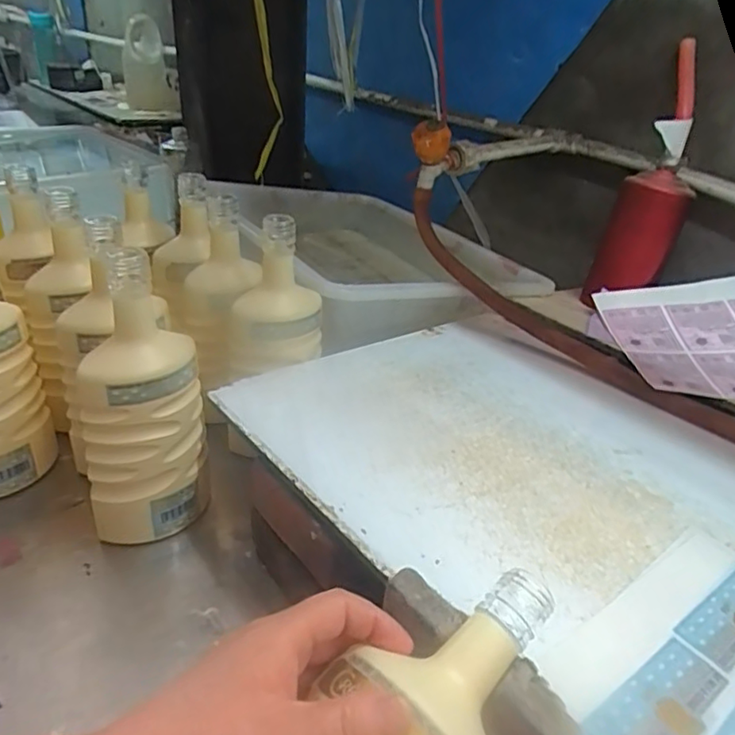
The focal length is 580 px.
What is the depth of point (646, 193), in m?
0.695
